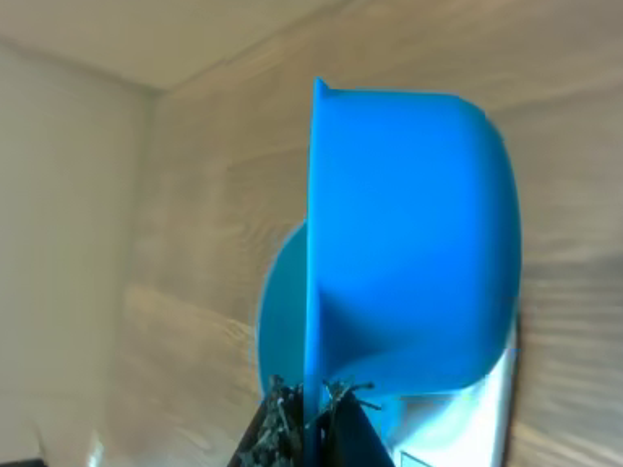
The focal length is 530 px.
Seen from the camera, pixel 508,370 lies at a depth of 328 millimeters.
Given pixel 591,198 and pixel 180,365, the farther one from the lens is pixel 180,365.
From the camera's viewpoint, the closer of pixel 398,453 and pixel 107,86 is pixel 398,453.
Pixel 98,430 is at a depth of 1012 millimeters.
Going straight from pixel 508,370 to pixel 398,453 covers 110 millimeters.
